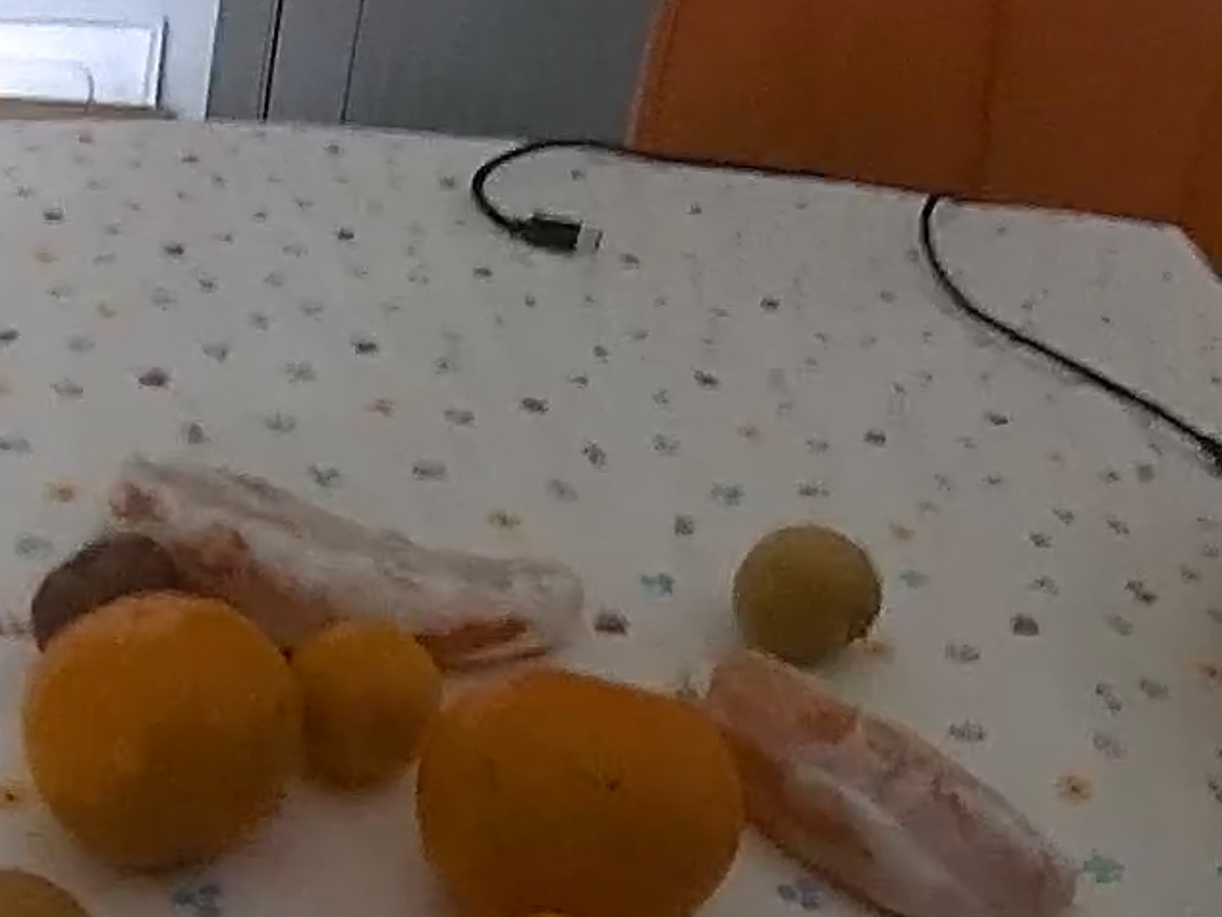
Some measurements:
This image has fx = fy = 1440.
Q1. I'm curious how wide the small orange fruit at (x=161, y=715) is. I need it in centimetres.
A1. about 3.8 centimetres

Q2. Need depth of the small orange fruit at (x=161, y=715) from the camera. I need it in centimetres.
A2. about 18.0 centimetres

